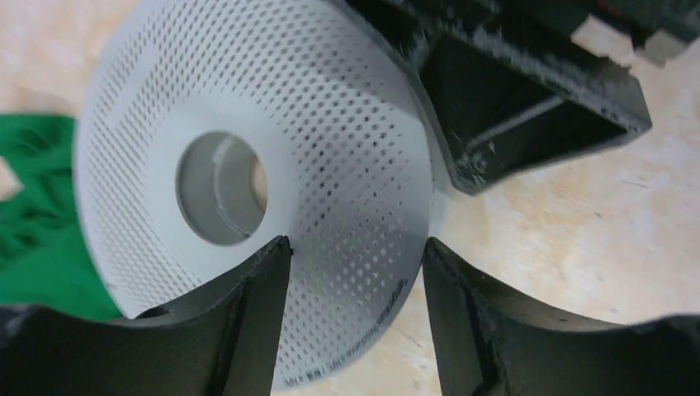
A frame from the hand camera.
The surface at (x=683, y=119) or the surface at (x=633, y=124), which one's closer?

surface at (x=633, y=124)

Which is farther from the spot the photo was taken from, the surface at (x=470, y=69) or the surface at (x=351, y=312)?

surface at (x=351, y=312)

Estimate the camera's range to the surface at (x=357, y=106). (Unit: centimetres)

14.3

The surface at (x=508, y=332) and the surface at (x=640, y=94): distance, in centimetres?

7.8

